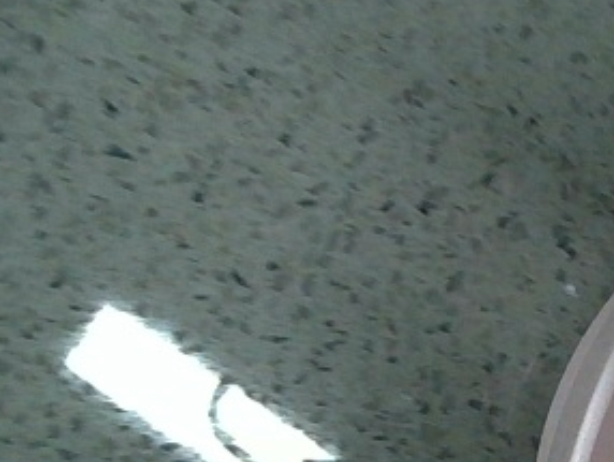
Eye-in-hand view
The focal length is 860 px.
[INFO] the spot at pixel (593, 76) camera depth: 13.5 cm
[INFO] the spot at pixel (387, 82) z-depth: 13.9 cm
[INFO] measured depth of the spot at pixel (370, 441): 13.5 cm
